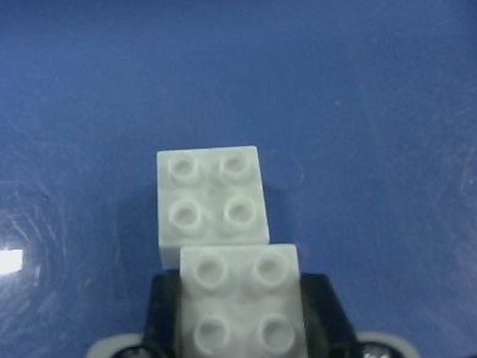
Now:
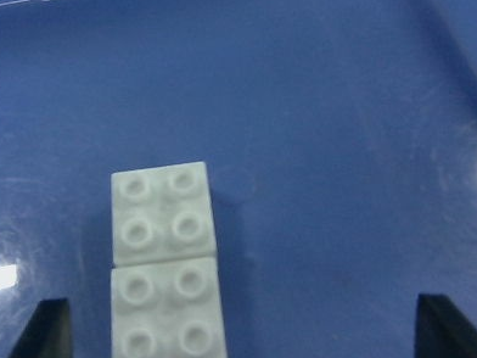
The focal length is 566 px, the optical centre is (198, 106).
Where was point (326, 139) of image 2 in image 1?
[380, 133]
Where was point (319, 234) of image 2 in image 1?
[369, 230]
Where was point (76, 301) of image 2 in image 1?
[107, 277]
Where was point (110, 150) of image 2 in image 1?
[151, 124]
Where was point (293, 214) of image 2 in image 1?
[343, 208]
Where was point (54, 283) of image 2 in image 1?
[85, 254]
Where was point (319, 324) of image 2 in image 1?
[367, 324]
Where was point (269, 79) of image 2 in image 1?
[321, 67]
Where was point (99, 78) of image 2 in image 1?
[143, 50]
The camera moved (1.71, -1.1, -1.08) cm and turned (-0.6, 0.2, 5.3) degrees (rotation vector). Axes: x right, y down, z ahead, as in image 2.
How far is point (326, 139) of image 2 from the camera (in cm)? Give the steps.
Same point in image 1: (380, 133)
Lens distortion: small
Corrected for the turn = (380, 133) rotated by (0.6, -0.2, -5.3) degrees = (379, 110)
Shift in x = 379 − 326 = 53 px
Pixels from centre = 379 − 198 = 181 px
Depth = (focal length × move right − pixels from centre × move ahead) / shift = (566 × 1.71 − 181 × (-1.08)) / 53 = (967.86 − (-195.48)) / 53 = 1163.34 / 53 = 21.9 cm
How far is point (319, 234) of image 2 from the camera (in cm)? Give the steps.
Same point in image 1: (369, 230)
Lens distortion: small
Corrected for the turn = (369, 230) rotated by (0.6, -0.2, -5.3) degrees = (377, 208)
Shift in x = 377 − 319 = 58 px
Pixels from centre = 377 − 198 = 179 px
Depth = (focal length × move right − pixels from centre × move ahead) / shift = (566 × 1.71 − 179 × (-1.08)) / 58 = (967.86 − (-193.32)) / 58 = 1161.18 / 58 = 20.0 cm
